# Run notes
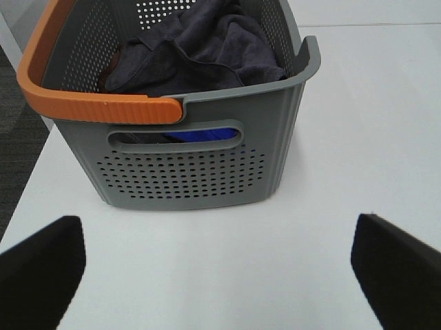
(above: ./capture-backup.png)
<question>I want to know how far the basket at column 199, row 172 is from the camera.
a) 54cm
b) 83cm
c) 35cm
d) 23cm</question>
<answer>c)</answer>
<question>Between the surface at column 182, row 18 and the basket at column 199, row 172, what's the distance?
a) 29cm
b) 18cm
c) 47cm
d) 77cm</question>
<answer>a)</answer>
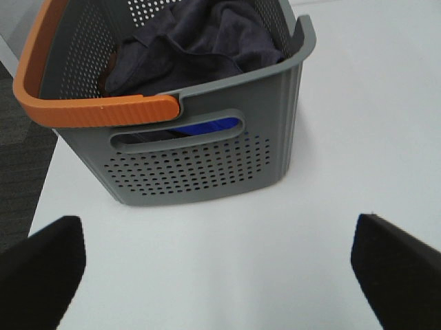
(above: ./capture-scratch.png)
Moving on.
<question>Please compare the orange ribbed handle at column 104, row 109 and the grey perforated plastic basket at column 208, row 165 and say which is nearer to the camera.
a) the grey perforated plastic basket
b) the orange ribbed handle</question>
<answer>b)</answer>
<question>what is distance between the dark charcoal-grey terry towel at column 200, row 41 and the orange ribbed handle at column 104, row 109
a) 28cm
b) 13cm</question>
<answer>a)</answer>
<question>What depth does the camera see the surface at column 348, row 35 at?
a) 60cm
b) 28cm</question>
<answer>a)</answer>
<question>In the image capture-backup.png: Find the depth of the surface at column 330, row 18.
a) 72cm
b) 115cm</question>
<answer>a)</answer>
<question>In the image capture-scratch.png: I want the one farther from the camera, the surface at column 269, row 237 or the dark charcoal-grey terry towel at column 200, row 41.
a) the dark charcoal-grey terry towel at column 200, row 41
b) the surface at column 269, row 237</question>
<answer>a)</answer>
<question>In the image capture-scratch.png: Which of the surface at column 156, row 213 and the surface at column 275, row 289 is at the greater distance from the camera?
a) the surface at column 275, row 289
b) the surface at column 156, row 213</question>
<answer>b)</answer>
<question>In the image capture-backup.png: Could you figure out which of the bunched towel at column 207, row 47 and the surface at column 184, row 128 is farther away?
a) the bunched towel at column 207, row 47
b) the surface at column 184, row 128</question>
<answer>a)</answer>
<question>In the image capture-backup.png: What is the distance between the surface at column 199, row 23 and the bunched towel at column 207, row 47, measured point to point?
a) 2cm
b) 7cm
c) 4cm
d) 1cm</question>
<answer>c)</answer>
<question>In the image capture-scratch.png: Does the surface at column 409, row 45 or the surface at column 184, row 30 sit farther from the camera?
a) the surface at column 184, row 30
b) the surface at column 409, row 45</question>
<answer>b)</answer>
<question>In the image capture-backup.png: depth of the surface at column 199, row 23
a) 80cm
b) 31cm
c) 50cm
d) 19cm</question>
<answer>c)</answer>
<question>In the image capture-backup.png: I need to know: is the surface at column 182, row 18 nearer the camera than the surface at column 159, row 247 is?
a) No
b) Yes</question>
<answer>a)</answer>
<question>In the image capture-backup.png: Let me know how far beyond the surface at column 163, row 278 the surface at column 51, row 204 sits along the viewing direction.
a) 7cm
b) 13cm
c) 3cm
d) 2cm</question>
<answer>a)</answer>
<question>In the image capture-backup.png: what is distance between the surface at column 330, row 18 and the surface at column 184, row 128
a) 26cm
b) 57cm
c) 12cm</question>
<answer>b)</answer>
